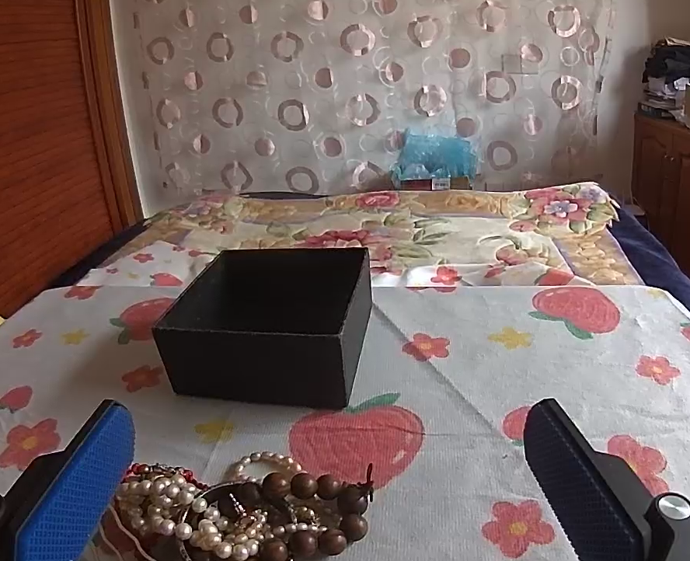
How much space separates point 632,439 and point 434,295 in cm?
22.0

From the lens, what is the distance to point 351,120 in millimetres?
2105

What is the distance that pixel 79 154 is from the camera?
47.42 inches

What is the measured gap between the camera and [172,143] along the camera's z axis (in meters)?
2.245

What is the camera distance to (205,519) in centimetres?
20.7

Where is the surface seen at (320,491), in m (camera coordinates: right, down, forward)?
(-0.012, 0.106, 0.225)

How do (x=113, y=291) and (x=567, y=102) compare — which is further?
(x=567, y=102)

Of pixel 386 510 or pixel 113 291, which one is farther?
pixel 113 291

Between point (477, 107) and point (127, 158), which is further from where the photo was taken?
point (127, 158)

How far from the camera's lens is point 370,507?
0.229 metres

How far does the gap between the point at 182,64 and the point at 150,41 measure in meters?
0.225

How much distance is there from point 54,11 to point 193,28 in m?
1.082

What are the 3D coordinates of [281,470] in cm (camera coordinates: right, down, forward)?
(-3.5, 10.8, 25.6)

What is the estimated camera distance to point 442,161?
206.2 cm

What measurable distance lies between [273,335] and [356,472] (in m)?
0.094

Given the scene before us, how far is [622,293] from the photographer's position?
38.6 centimetres

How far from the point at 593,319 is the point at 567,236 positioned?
922mm

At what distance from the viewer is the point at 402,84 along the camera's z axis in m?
2.018

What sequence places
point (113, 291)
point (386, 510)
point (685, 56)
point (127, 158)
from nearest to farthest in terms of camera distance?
point (386, 510), point (113, 291), point (685, 56), point (127, 158)

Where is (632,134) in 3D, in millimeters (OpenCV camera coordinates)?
(1370, -686, 1906)

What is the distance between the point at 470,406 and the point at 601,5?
2177 millimetres

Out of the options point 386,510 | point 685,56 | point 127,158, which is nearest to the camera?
point 386,510

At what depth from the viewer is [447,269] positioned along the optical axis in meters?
1.068
